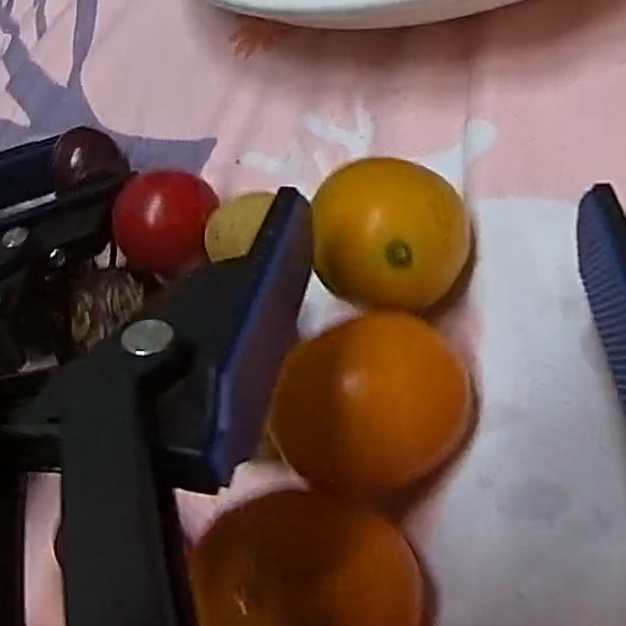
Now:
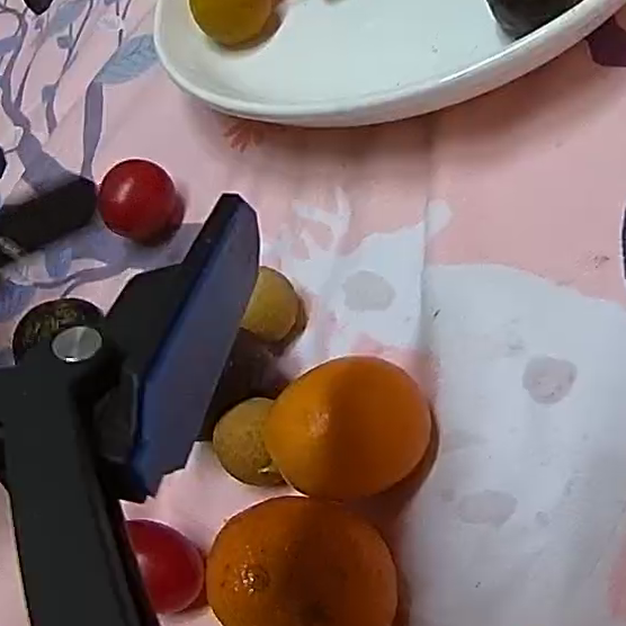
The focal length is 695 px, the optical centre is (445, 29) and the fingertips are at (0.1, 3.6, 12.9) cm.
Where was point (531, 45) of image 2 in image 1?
out of view
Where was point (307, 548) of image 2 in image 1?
[313, 558]
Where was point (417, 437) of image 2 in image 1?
[453, 412]
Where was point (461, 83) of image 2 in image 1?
out of view
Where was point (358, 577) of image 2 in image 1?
[374, 591]
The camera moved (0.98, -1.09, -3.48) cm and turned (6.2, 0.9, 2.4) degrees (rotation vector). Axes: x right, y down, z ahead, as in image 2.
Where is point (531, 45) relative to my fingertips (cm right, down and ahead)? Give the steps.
Match in image 1: out of view, so can't triangulate
Estimated depth ~ 19.9 cm
Right of the camera = (x - centre x) * depth / focal length = (531 - 445) * 19.9 / 695 = 2.5 cm
Down from the camera = (y - centre y) * depth / focal length = (45 - 29) * 19.9 / 695 = 0.5 cm
Offset = (right, down, depth) - fingertips = (2.5, 0.5, 19.9) - (0.1, 3.6, 12.9) = (2.4, -3.1, 7.0) cm
Would the fingertips close on that exact spot? no
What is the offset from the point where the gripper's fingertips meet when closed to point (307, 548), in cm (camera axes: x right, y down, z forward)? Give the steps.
Match in image 1: (313, 558)
Lens distortion: too large to triangulate
Estimated depth ~ 11.4 cm
Right of the camera ~ -2.9 cm
Down from the camera ~ 10.9 cm
Offset = (right, down, depth) - fingertips = (-2.9, 10.9, 11.4) - (0.1, 3.6, 12.9) = (-3.0, 7.3, -1.5) cm
Would the fingertips close on that exact spot? no
